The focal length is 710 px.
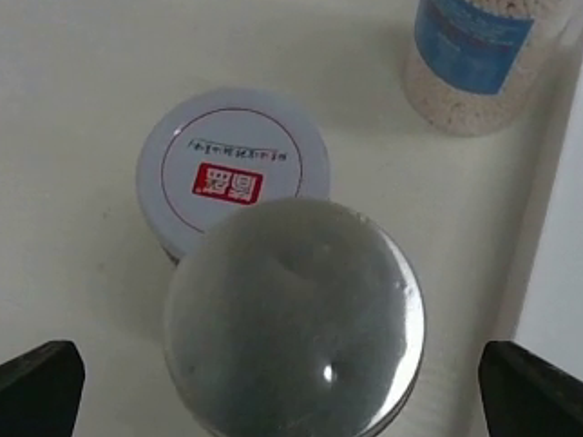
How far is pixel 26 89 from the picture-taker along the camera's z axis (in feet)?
1.14

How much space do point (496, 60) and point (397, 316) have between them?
16.0cm

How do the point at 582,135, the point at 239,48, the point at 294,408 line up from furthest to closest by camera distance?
the point at 239,48 → the point at 582,135 → the point at 294,408

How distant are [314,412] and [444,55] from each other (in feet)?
0.61

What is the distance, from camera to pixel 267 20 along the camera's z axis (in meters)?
0.36

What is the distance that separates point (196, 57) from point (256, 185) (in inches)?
5.94

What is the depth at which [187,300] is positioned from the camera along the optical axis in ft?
0.50

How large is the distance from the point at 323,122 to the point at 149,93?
3.34 inches

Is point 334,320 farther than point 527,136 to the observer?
No

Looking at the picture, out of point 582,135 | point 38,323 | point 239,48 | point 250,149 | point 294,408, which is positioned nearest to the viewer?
point 294,408

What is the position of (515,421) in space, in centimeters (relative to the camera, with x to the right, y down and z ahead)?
(4.0, 3.6, 12.4)

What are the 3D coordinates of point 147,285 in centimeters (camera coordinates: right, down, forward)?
(-6.3, 3.0, 31.0)

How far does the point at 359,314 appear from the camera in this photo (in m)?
0.15

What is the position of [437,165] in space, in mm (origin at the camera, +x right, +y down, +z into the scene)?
(67, -24, 327)

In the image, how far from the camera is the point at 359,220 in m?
0.16

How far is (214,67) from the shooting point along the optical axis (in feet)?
1.15

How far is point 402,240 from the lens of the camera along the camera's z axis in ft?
1.03

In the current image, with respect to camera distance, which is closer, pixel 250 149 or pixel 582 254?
pixel 250 149

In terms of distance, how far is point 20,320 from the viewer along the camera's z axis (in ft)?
1.00

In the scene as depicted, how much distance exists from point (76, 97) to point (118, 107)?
0.071 ft

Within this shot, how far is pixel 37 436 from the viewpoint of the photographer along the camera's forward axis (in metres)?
0.13

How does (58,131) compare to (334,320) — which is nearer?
(334,320)

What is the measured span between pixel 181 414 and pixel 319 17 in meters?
0.20
